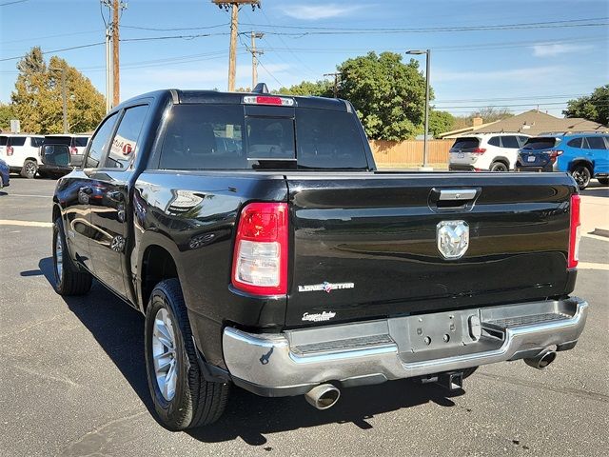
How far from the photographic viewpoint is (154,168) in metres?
4.02

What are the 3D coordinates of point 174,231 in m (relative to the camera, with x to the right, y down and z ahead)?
(-0.70, 0.02, 3.18)

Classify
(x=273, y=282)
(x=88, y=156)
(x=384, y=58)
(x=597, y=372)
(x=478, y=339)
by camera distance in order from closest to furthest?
(x=273, y=282) < (x=478, y=339) < (x=597, y=372) < (x=88, y=156) < (x=384, y=58)

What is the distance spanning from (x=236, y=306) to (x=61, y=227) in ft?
13.0

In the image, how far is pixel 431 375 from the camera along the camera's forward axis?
300cm

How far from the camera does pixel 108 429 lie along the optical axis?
3365 millimetres

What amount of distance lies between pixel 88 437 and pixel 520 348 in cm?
239

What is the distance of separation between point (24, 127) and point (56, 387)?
57.7m

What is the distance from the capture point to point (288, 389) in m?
2.59

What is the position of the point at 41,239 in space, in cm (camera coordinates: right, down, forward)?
(-443, 18, 995)

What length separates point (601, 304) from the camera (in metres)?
6.32

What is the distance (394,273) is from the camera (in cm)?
284

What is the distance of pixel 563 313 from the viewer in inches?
131

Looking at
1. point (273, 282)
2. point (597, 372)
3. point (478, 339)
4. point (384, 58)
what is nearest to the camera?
point (273, 282)

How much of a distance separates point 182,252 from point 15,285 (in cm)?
464

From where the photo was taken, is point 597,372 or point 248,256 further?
point 597,372

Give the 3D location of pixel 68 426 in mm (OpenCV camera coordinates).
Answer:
(-1359, 1140, 3408)

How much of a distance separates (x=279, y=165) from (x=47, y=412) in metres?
2.36

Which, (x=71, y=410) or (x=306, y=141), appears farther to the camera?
(x=306, y=141)

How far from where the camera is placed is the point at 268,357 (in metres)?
2.52

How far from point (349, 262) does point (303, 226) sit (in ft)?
0.98

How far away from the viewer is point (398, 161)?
50.0 metres

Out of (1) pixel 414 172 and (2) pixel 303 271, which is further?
(1) pixel 414 172
